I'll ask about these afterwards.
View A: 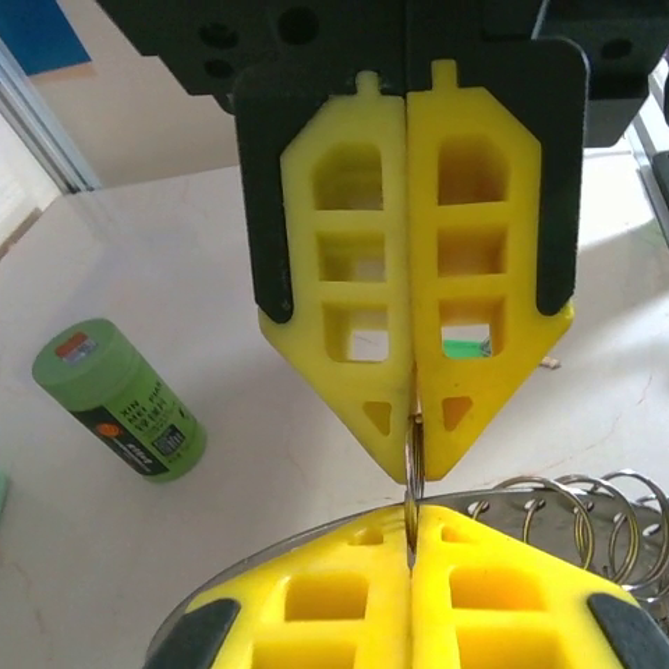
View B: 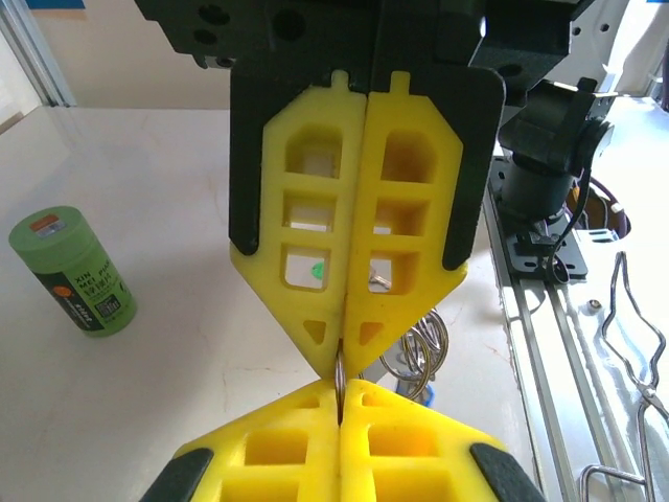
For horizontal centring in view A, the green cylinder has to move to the right.
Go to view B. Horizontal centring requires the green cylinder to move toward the right.
